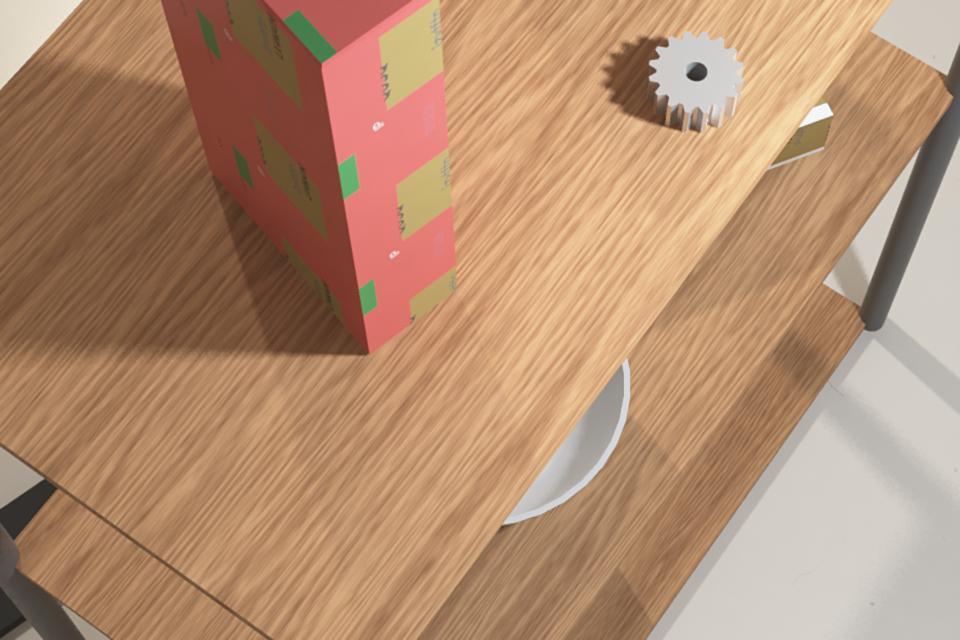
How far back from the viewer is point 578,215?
73.4 centimetres

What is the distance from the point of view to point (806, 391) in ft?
4.432

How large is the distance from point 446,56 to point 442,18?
0.054 ft

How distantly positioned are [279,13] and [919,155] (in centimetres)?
69.3

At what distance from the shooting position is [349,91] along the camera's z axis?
0.557m

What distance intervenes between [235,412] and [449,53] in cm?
15.8

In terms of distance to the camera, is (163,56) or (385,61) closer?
(385,61)

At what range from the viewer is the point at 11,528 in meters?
1.322

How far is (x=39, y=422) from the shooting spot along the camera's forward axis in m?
0.706

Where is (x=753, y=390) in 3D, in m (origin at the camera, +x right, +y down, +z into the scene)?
(0.178, 0.046, 1.352)

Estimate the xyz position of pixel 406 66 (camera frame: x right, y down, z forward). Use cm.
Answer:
(-2.0, -6.9, 56.8)

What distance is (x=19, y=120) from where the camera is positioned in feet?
2.470

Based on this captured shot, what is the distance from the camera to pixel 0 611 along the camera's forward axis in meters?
1.300

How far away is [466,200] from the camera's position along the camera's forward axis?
73.7 centimetres

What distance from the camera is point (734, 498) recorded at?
1322 mm

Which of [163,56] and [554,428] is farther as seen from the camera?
[163,56]

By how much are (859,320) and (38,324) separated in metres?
0.766

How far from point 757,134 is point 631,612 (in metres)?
0.602

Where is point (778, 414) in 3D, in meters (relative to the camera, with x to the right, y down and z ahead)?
(0.194, 0.061, 1.345)

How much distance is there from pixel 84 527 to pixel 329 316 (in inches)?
13.17

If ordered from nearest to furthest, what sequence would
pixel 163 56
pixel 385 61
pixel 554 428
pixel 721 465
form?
pixel 385 61 → pixel 554 428 → pixel 163 56 → pixel 721 465

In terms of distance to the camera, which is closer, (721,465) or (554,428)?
(554,428)

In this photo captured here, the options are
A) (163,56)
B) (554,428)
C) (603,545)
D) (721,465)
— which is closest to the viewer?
(554,428)
